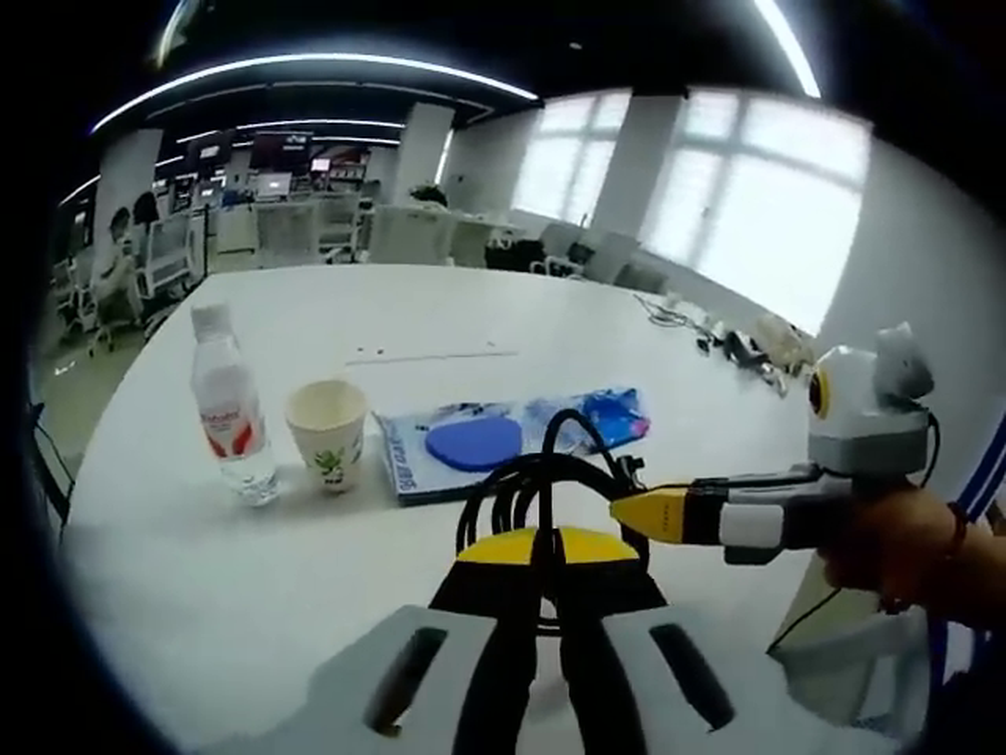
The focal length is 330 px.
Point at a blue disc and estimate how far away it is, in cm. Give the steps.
Position in the image: (477, 444)
Edges: (426, 444), (521, 444)
Apparent size = 521 - 426 = 95 px
Physical size ~ 10.2 cm
Distance from the camera = focal length * physical size / apparent size = 330 * 10.2 / 95 = 35.4 cm
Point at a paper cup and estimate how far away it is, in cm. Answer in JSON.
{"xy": [326, 412], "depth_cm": 25.0}
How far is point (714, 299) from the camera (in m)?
2.172
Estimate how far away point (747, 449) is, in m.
0.515
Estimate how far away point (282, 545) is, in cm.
18.8
